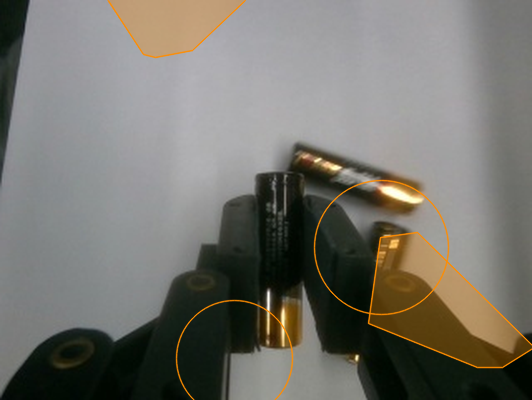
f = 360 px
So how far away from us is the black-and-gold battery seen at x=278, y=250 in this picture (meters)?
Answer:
The camera depth at the black-and-gold battery seen at x=278, y=250 is 0.092 m.
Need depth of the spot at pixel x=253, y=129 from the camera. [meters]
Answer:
From the viewpoint of this photo, the spot at pixel x=253, y=129 is 0.141 m away.
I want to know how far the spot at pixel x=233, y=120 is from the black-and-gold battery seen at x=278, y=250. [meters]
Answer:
distance from the spot at pixel x=233, y=120 to the black-and-gold battery seen at x=278, y=250 is roughly 0.067 m
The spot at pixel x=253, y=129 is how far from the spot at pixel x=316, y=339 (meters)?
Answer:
The spot at pixel x=316, y=339 and the spot at pixel x=253, y=129 sit about 0.081 m from each other.
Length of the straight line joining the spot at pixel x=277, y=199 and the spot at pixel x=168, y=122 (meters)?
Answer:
Taking depth into account, the spot at pixel x=277, y=199 and the spot at pixel x=168, y=122 are 0.066 m apart.
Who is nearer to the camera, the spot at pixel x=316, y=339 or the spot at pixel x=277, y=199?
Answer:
Looking at the spot at pixel x=316, y=339 and the spot at pixel x=277, y=199, the camera sits closer to the spot at pixel x=277, y=199.
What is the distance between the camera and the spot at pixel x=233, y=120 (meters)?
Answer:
Relative to the camera, the spot at pixel x=233, y=120 sits at a depth of 0.141 m.
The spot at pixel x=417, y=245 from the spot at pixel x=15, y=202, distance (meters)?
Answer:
The actual distance between the spot at pixel x=417, y=245 and the spot at pixel x=15, y=202 is close to 0.151 m.
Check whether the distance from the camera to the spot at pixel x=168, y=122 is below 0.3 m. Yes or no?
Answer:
Yes.
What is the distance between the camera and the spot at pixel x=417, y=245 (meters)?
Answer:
Relative to the camera, the spot at pixel x=417, y=245 sits at a depth of 0.142 m.
